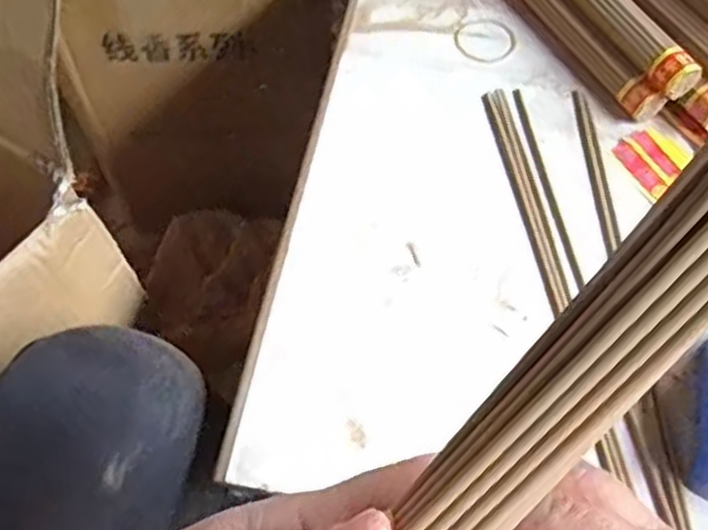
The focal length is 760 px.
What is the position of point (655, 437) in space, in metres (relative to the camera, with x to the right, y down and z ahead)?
(0.164, 0.094, 0.404)

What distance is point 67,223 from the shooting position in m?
0.506

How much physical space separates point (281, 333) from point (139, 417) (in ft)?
0.299

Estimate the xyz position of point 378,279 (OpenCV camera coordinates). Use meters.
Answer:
(0.015, 0.009, 0.457)

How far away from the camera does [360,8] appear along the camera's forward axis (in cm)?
57.6

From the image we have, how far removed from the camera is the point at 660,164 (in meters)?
0.501

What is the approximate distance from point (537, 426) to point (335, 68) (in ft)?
1.358

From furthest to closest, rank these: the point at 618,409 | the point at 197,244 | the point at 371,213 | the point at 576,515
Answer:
1. the point at 197,244
2. the point at 371,213
3. the point at 576,515
4. the point at 618,409

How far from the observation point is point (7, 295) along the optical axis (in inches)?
18.75

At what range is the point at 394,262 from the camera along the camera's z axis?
18.17 inches

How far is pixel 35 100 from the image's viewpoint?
485 millimetres

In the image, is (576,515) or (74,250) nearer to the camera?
(576,515)

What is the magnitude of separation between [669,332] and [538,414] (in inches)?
1.39

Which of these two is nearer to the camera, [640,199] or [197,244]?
[640,199]

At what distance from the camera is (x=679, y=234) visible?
168mm

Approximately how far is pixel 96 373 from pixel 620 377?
0.298 metres

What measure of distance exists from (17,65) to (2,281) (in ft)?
0.429

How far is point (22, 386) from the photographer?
39.3cm

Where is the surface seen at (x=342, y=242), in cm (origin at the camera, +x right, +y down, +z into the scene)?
(-0.7, -1.4, 46.4)

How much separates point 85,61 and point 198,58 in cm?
10.8

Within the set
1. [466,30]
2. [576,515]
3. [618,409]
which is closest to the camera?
[618,409]

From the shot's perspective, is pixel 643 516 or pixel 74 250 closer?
pixel 643 516

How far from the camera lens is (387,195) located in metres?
0.486
